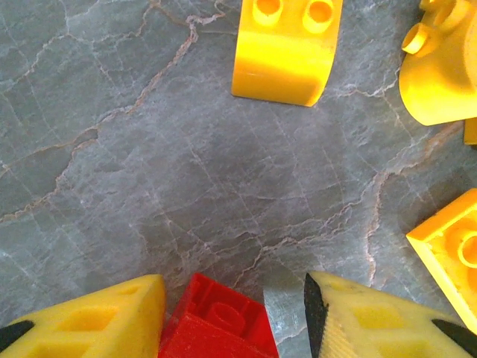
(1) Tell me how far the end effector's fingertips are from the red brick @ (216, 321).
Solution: 1.3 cm
